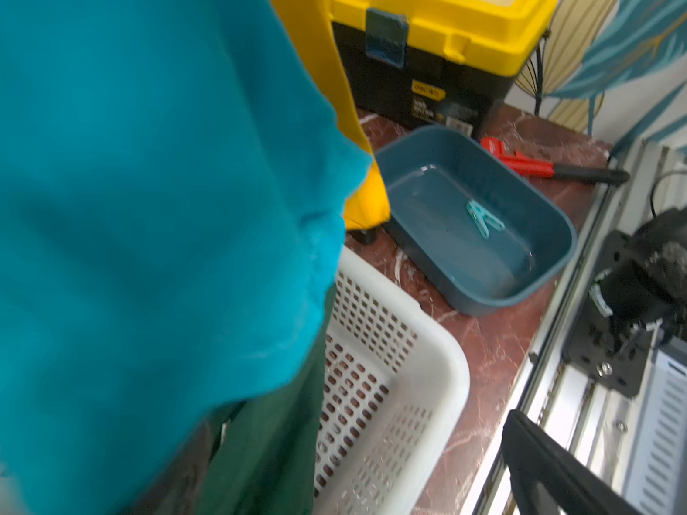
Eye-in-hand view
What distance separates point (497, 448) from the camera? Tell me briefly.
Somewhere near 28.2 cm.
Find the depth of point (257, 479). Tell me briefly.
20.0 cm from the camera.
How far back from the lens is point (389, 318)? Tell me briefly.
Roughly 25.7 cm from the viewpoint.
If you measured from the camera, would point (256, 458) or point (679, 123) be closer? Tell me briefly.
Point (256, 458).
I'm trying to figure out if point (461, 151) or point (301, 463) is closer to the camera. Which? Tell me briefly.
Point (301, 463), it seems.
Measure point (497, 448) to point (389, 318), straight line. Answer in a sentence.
My estimate is 16.9 cm.
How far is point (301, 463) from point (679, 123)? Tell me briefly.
Somewhere around 67.7 cm.
